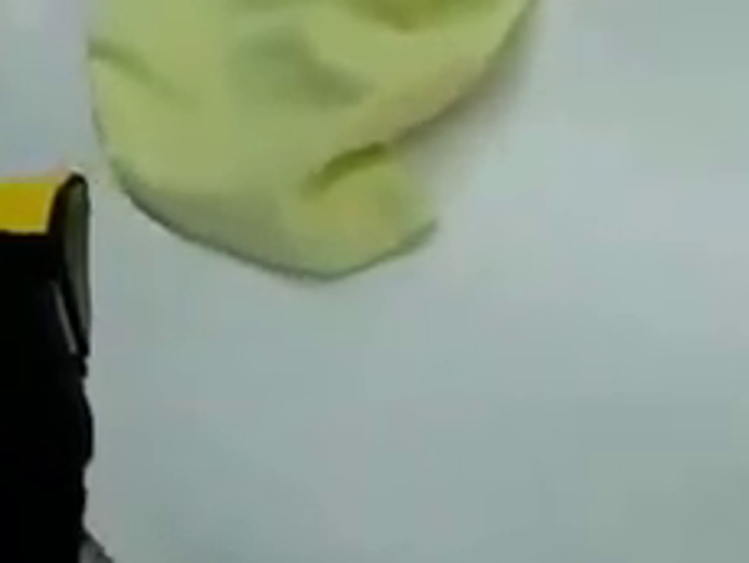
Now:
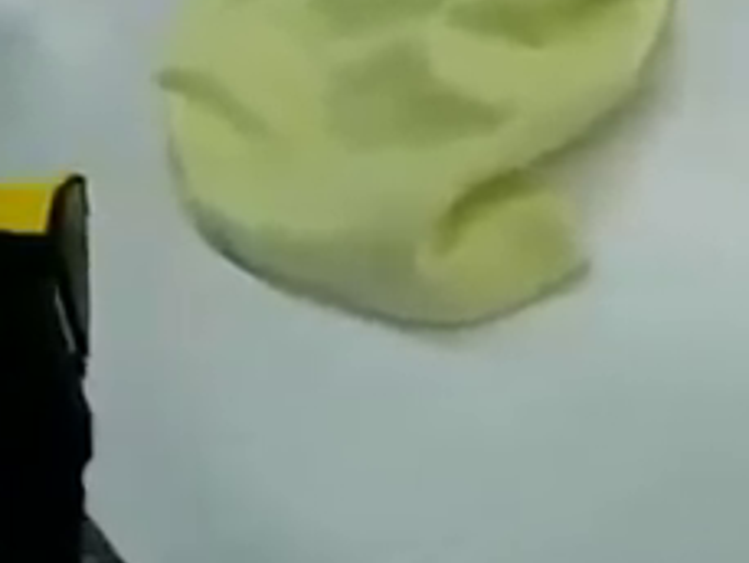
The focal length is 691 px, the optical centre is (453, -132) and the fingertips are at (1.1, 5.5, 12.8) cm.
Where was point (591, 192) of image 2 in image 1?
[437, 164]
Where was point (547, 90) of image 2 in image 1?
[409, 71]
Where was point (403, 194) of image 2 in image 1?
[283, 157]
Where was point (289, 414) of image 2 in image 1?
[182, 348]
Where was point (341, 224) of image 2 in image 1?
[230, 181]
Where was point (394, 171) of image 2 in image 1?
[276, 137]
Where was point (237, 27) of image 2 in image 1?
[158, 1]
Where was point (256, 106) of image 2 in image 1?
[168, 75]
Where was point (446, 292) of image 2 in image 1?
[310, 246]
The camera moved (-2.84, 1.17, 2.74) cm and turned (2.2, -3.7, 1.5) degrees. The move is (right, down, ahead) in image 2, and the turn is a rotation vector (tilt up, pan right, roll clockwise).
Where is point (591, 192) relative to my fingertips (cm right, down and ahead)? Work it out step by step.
In image 1: (437, 164)
Lens distortion: too large to triangulate
Depth ≈ 20.0 cm
Right of the camera ≈ 4.4 cm
Down from the camera ≈ 10.3 cm
From the fingertips = (right, down, depth) - fingertips = (4.4, 10.3, 20.0) - (1.1, 5.5, 12.8) = (3.3, 4.8, 7.2) cm
If I closed now, would that point be between the fingertips? no
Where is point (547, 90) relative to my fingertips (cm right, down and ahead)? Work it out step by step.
In image 1: (409, 71)
Lens distortion: small
Without the rotation = (409, 71) rotated by (-2.2, 3.7, -1.5) degrees = (459, 100)
Shift in x = 459 - 547 = -88 px
Pixels from centre = 459 - 453 = 6 px
Depth = (focal length × move right - pixels from centre × move ahead) / shift = (691 × (-2.84) - 6 × 2.74) / (-88) = (-1962.44 - 16.44) / (-88) = -1978.88 / (-88) = 22.5 cm
Right of the camera ≈ 3.2 cm
Down from the camera ≈ 7.5 cm
From the fingertips = (right, down, depth) - fingertips = (3.2, 7.5, 22.5) - (1.1, 5.5, 12.8) = (2.1, 2.0, 9.7) cm
If I closed now, would that point be between the fingertips? no
